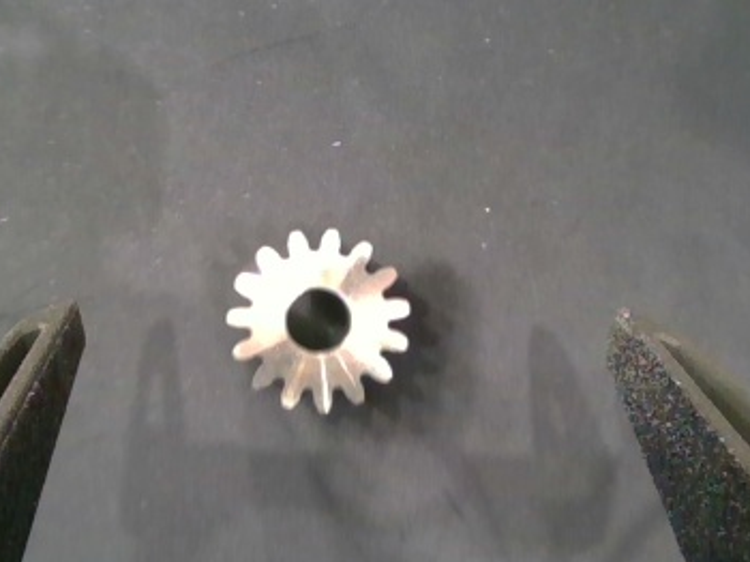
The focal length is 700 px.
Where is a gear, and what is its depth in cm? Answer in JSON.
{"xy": [318, 314], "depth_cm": 16.7}
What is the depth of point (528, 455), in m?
0.189
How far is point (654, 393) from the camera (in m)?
0.108
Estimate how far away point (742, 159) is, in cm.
18.3
